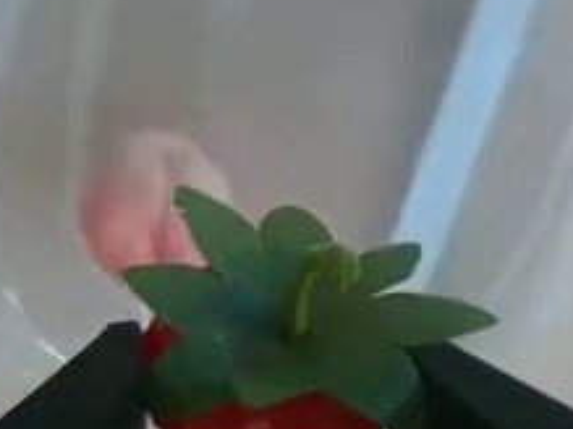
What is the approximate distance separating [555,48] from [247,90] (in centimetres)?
6.8

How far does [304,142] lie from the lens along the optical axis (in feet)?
0.58

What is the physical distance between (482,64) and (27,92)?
0.308ft

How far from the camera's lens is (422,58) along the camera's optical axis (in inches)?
7.04

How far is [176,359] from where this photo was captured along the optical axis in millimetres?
101

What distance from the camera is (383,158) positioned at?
18.3 cm

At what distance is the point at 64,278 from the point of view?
172 millimetres

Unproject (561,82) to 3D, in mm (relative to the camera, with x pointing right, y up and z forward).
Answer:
(59, 29, 190)

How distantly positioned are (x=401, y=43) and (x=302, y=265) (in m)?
0.09

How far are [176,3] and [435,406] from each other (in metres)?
0.10

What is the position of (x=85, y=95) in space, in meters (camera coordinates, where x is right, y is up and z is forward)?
(-0.039, 0.023, 0.161)

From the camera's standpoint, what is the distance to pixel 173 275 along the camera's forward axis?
0.11 m

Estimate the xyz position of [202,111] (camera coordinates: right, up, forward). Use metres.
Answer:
(-0.017, 0.021, 0.168)

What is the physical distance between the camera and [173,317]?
10.4 centimetres

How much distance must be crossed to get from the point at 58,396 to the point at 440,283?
0.13m

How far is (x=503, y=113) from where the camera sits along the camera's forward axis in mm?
189

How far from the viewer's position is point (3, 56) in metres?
0.15

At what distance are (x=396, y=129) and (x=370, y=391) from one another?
0.307 feet
